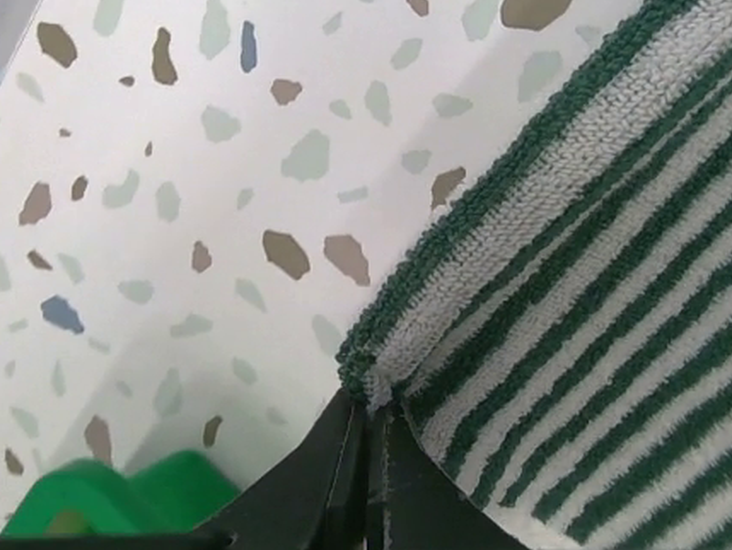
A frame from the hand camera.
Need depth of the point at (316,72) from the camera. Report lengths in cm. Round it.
~22 cm
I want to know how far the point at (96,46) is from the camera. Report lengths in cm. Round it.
~25 cm
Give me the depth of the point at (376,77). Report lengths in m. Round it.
~0.21 m
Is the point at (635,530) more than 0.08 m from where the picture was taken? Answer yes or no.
yes
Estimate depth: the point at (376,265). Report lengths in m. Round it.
~0.22 m
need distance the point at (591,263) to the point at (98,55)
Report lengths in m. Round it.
~0.19 m
